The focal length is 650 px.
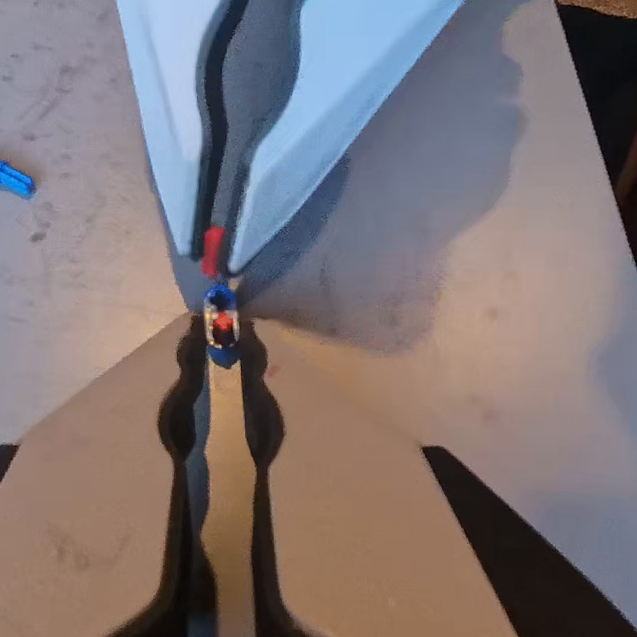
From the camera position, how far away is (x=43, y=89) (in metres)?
0.17

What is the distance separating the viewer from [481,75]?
7.40 inches

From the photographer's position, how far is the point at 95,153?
16.5cm

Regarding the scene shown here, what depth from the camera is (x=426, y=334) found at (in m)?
0.16

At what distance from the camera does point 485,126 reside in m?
0.18

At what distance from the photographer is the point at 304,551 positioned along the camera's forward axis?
77 mm

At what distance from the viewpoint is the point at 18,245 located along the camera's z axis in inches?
6.05

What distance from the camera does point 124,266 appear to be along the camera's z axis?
156mm

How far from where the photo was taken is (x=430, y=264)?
6.59 inches
